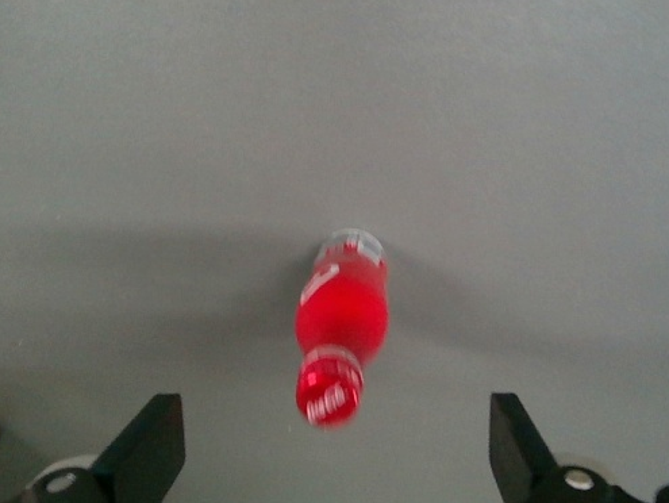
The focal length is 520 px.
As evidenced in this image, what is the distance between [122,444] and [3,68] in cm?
35.4

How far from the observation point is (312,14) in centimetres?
34.5

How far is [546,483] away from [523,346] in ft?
1.07

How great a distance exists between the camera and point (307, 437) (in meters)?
0.43

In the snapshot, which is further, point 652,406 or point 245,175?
point 652,406

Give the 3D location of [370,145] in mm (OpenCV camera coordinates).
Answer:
(26, -76, 367)

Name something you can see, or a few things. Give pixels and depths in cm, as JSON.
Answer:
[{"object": "bottle", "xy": [339, 322], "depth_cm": 24.4}]

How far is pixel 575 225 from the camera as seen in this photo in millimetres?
373

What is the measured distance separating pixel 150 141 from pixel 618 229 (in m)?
0.35

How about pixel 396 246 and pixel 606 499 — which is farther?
pixel 396 246

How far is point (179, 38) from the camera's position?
356 millimetres

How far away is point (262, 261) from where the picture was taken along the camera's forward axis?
39.5cm

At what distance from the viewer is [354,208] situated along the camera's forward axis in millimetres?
380

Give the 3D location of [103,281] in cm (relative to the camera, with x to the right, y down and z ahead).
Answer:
(-17.6, 2.3, 40.8)

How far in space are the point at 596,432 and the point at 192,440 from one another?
1.083ft

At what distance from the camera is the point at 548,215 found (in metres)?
0.37

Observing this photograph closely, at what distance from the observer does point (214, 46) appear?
35.5 centimetres

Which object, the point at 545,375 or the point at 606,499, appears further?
the point at 545,375
